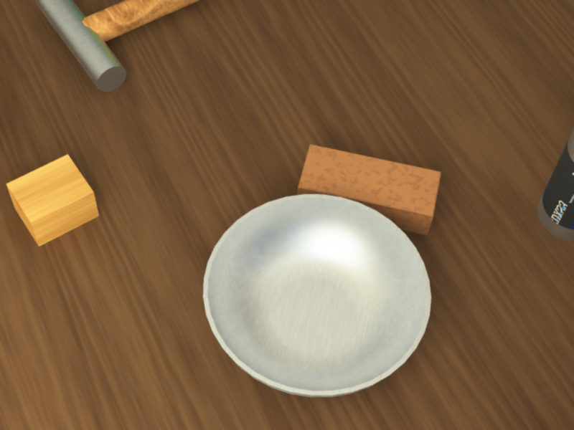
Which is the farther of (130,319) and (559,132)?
(559,132)

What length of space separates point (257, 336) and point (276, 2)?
32.9 centimetres

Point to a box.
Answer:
(374, 185)

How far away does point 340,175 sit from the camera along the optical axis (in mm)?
728

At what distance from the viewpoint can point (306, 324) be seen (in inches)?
27.05

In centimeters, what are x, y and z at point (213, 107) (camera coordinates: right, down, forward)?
(-6.0, -8.8, 79.5)

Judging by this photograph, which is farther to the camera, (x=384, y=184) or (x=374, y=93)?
(x=374, y=93)

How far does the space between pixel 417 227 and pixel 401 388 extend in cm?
12.7

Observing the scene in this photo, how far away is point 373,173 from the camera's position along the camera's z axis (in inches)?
28.77

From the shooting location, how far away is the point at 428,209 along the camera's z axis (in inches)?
28.14

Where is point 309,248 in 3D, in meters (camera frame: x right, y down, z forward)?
(0.017, 0.024, 0.713)

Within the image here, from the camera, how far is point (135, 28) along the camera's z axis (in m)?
0.829

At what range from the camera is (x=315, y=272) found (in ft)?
2.328

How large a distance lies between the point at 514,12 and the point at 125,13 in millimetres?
341

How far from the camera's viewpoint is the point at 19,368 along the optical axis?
664mm

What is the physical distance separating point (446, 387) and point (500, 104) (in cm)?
26.1

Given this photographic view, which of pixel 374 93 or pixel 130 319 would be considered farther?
pixel 374 93

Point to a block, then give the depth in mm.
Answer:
(53,200), 702 mm

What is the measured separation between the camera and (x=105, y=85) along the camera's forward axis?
790mm
